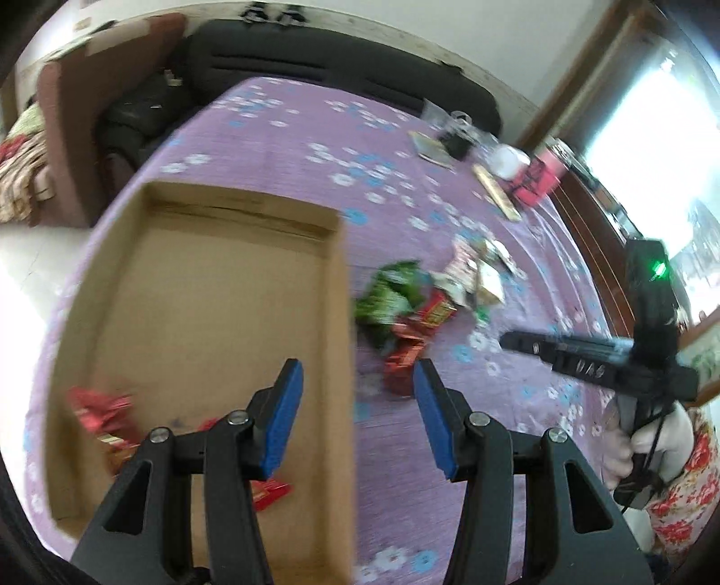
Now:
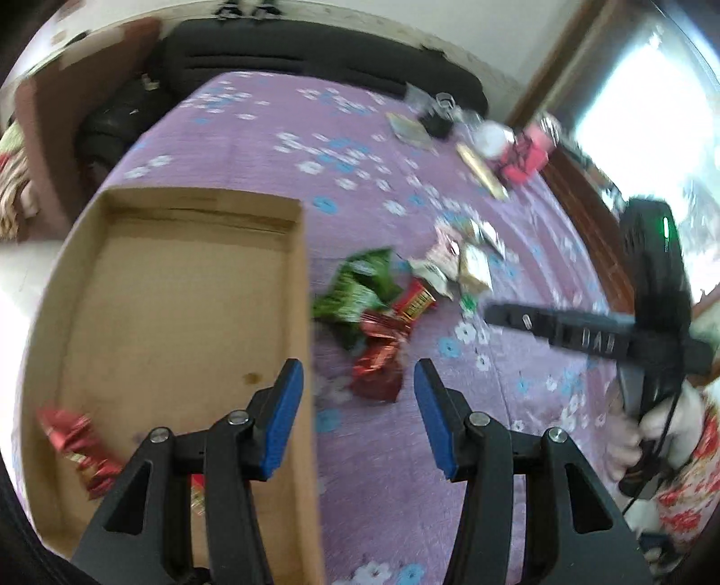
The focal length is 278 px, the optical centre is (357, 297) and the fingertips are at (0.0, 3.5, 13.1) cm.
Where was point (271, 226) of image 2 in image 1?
[309, 232]
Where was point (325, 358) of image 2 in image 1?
[358, 356]
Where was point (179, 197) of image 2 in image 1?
[217, 196]
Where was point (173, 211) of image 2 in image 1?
[214, 209]
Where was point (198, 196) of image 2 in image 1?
[237, 197]
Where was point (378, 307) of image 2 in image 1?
[408, 312]
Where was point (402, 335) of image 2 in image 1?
[427, 338]
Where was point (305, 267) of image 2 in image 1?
[344, 273]
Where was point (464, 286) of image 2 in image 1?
[479, 299]
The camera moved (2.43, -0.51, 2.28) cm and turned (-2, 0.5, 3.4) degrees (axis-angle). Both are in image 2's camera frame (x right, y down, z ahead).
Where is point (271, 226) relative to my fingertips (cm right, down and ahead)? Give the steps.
Match in image 1: (309, 232)
Lens distortion: too large to triangulate
Depth by eye: about 23.4 cm
Right of the camera: about -7.7 cm
Down from the camera: about -6.3 cm
From the fingertips = (right, down, depth) - fingertips = (-7.7, -6.3, 23.4) - (0.0, 3.5, 13.1) = (-7.7, -9.8, 10.3) cm
If I closed now, would that point be between the fingertips? no
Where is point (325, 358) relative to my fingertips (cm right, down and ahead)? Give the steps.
Match in image 1: (358, 356)
Lens distortion: small
With the camera's turn undone = (358, 356) rotated by (2, -0.5, -3.4) degrees = (359, 346)
Disparity in x = 359 - 325 = 34 px
Pixels from centre = 359 - 357 = 2 px
Depth = (focal length * move right - pixels from centre * move ahead) / disparity = (278 * 2.43 - 2 * 2.28) / 34 = (675.54 - 4.56) / 34 = 670.98 / 34 = 19.7 cm
Right of the camera: about -2.4 cm
Down from the camera: about 4.4 cm
From the fingertips = (right, down, depth) - fingertips = (-2.4, 4.4, 19.7) - (0.0, 3.5, 13.1) = (-2.4, 0.9, 6.6) cm
If I closed now, would that point be between the fingertips? no
